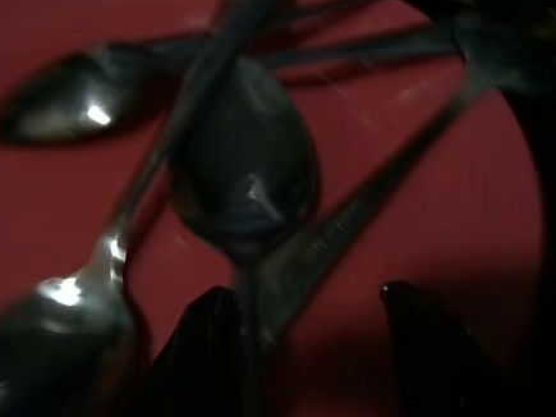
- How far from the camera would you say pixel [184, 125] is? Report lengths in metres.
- Pixel [184, 125] sits about 0.133 metres away.
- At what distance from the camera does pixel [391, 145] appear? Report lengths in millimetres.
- I'd estimate 148 millimetres.
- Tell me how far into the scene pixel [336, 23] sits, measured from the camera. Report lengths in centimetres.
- Maybe 17.4 centimetres.
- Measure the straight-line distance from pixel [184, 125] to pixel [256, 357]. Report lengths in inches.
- It's about 2.4 inches.
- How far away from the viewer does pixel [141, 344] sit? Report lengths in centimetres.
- The depth is 11.5 centimetres.
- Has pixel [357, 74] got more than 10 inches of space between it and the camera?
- No
